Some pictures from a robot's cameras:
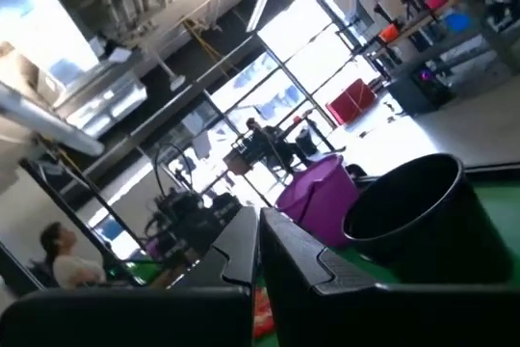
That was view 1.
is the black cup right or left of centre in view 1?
right
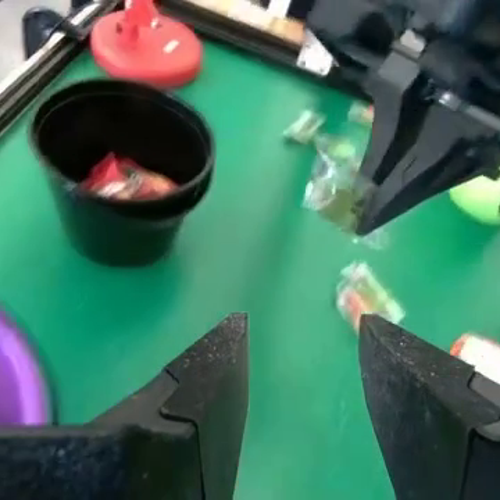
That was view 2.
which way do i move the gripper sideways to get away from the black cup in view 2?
right
